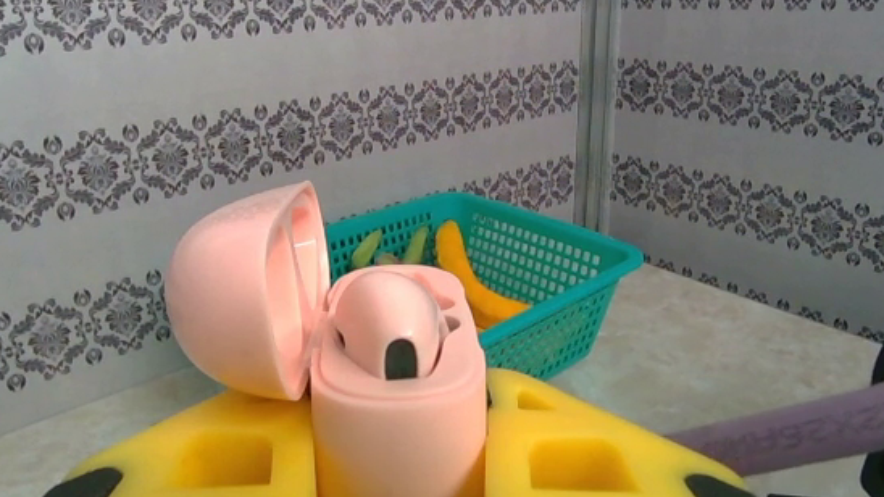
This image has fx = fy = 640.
1. If the wrist rolled 180 degrees so the camera is upside down, would the lid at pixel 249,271 show up to the right or left of the pale pink earbud at pixel 387,320?
right
2. Sweeping the gripper from the image's right edge toward its left edge, which object does it meet first, the lid or the pale pink earbud at pixel 387,320?
the pale pink earbud
